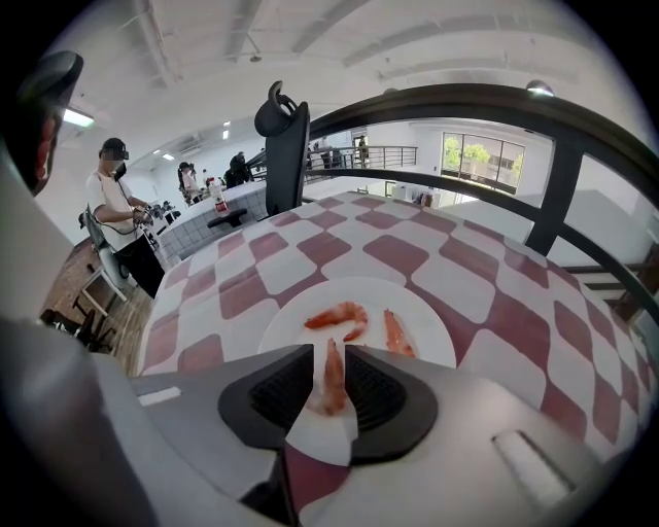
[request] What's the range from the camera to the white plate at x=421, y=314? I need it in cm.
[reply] 11.9 centimetres
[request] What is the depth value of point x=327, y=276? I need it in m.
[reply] 0.190 metres
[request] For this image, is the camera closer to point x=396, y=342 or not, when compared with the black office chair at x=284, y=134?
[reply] yes
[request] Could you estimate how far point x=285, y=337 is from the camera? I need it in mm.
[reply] 126 millimetres
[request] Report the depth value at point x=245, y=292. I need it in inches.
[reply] 7.3 inches
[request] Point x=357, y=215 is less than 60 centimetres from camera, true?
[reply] yes
